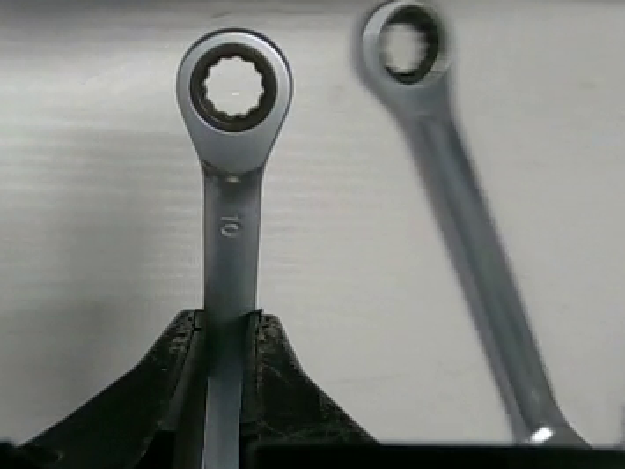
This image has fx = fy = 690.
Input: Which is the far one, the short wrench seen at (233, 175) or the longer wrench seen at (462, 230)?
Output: Probably the longer wrench.
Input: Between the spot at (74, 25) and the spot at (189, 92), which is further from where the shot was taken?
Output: The spot at (74, 25) is further.
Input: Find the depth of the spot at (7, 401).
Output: I'd estimate 23.2 centimetres.
